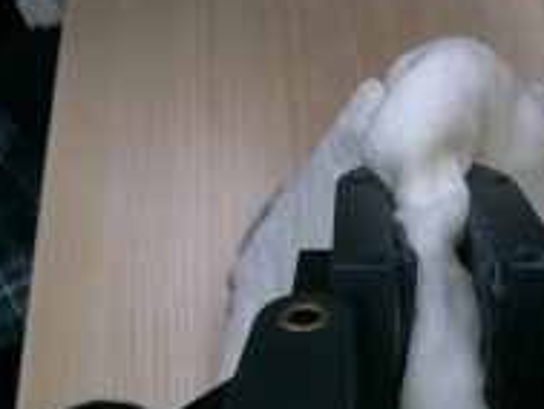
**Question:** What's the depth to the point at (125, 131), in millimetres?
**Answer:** around 217 millimetres

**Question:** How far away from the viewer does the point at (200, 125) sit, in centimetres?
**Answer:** around 21.1 centimetres

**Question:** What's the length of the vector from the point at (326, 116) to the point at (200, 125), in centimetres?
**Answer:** around 4.2 centimetres

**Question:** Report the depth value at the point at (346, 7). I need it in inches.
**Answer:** around 8.6 inches

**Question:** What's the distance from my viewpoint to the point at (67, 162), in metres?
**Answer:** around 0.217 metres

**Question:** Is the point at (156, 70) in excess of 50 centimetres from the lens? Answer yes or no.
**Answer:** no

